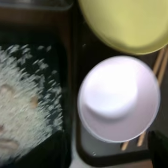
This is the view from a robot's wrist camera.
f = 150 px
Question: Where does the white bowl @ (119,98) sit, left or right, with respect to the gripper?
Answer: Right

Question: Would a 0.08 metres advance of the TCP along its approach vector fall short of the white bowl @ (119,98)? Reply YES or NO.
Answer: YES

